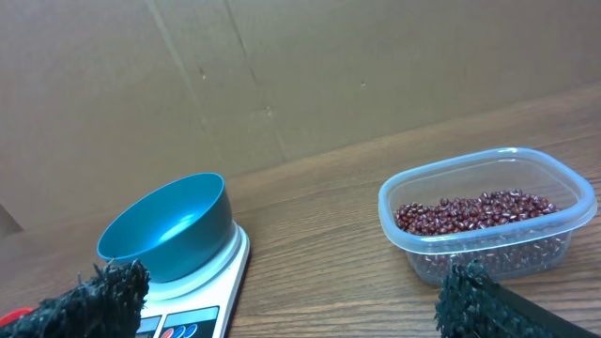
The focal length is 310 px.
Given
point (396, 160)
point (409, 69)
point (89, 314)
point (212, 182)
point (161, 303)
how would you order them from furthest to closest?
1. point (409, 69)
2. point (396, 160)
3. point (212, 182)
4. point (161, 303)
5. point (89, 314)

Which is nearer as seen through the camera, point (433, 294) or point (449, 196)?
point (433, 294)

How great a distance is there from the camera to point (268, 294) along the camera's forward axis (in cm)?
34.5

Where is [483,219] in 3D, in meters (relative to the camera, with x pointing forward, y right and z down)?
(0.269, 0.165, 0.046)

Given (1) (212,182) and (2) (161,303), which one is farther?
(1) (212,182)

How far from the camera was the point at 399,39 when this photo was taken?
20.77 inches

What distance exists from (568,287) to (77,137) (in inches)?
34.53

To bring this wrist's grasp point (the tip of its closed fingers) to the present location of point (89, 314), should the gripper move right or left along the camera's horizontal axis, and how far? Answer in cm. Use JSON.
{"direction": "left", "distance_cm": 4.8}

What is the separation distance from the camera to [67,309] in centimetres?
6.4

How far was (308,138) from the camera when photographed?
0.630 m

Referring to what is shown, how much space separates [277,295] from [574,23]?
0.610m

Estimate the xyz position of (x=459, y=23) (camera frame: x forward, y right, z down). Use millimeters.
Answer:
(503, 270, -241)

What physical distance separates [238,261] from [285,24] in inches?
16.08

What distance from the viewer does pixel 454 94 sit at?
1.820ft

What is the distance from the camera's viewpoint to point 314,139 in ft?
2.067

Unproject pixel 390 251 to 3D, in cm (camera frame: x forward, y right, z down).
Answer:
(34.1, 10.3, 9.4)

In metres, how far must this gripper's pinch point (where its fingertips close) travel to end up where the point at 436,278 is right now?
0.223

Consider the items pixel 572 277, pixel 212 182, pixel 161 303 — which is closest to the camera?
pixel 572 277

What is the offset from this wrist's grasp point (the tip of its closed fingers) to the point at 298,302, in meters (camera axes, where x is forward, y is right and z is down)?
(0.226, 0.001, 0.108)

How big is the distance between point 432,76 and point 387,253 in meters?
0.362

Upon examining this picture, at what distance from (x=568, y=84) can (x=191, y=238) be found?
652 mm

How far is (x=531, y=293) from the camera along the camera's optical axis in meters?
0.248

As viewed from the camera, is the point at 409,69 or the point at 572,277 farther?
the point at 409,69

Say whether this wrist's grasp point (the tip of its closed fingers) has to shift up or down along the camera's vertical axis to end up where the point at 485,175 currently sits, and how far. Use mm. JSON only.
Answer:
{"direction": "up", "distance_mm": 27}

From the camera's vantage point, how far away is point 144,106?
64.6 centimetres

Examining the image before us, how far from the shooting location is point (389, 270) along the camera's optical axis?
1.042 ft

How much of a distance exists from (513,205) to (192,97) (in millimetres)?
569
